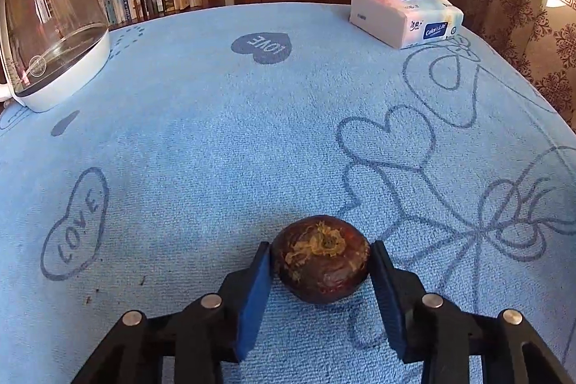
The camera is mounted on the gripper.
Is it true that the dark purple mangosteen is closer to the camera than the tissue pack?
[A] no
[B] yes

B

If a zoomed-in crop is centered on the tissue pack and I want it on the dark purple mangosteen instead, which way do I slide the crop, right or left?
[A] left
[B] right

A

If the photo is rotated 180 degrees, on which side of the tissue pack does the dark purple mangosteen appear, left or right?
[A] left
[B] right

B

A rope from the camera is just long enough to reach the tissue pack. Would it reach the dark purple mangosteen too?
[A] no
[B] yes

B

